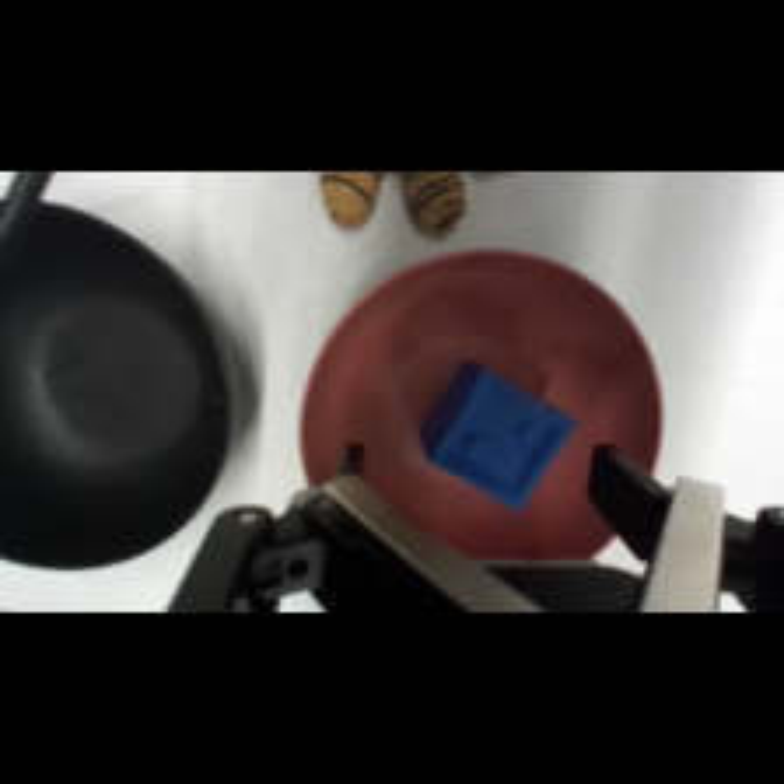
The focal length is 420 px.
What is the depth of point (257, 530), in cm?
9.5
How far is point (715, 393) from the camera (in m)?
0.258
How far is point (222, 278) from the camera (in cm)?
24.0
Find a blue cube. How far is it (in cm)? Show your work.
Pixel: (484, 432)
Endpoints: (470, 480), (519, 391)
Apparent size = √((519 − 470)² + (480 − 391)²) = 102 px
Physical size ≈ 5.0 cm
Depth = focal length × physical size ÷ apparent size = 420 × 5.0 ÷ 102 = 20.6 cm
